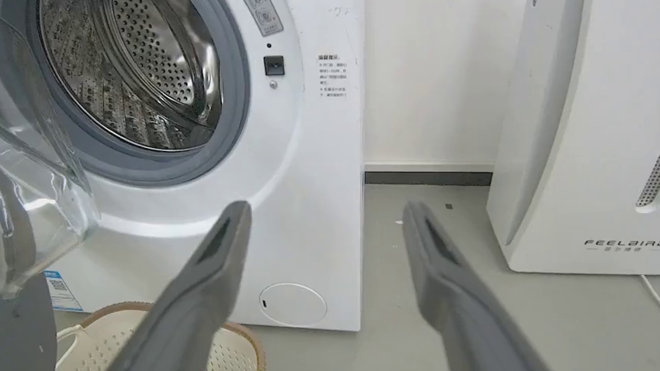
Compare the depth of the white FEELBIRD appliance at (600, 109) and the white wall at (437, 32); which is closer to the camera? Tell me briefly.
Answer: Closer: the white FEELBIRD appliance
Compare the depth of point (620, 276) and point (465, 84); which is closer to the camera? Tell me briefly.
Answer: Closer: point (620, 276)
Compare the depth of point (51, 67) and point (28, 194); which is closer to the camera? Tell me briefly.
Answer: Closer: point (28, 194)
